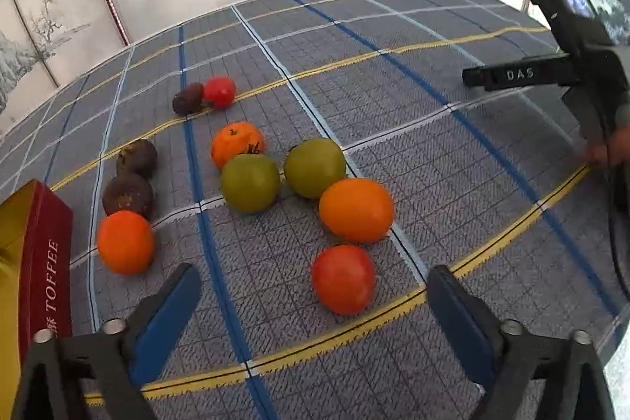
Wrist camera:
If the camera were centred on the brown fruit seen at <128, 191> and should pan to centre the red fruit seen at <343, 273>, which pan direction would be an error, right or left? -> left
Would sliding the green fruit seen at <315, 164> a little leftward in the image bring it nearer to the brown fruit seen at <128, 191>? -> yes
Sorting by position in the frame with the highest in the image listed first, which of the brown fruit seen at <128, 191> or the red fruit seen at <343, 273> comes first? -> the brown fruit
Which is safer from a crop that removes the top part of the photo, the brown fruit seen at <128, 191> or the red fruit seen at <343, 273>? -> the red fruit
